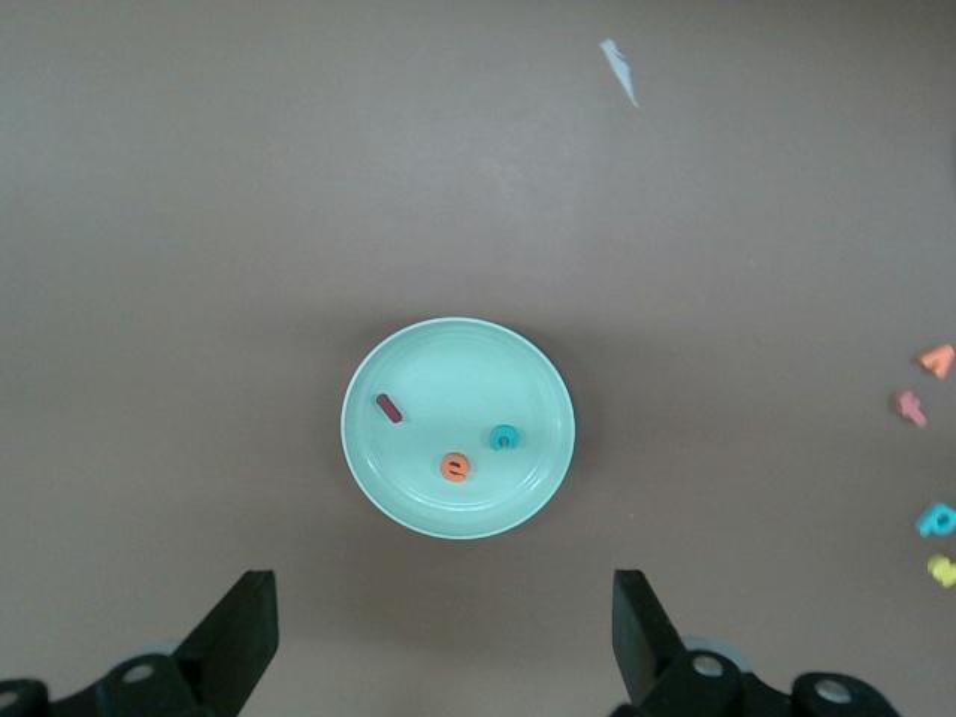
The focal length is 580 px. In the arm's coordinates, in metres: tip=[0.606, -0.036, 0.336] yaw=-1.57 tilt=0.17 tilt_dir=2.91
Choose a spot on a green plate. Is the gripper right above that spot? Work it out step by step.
Green plate: at (459, 377)
Where the gripper would land: (485, 340)
Gap right in the picture: about -0.024 m
Gap up in the picture: about -0.033 m
Picture right, in the arm's axes = (cos(yaw), sin(yaw)) = (cos(-1.57), sin(-1.57)) = (0.001, -1.000)
Picture up, in the arm's axes = (-sin(yaw), cos(yaw)) = (1.000, 0.001)
Move = gap right * picture right + gap up * picture up = -0.024 * (0.001, -1.000) + (-0.033) * (1.000, 0.001) = (-0.033, 0.024) m
Target = tip + move = (0.606, -0.036) + (-0.033, 0.024) = (0.573, -0.012) m
Length of the move = sqrt((-0.033)^2 + 0.024^2) = 0.041 m
Lined up (within 0.02 m)? 0.041 >= 0.02, so no
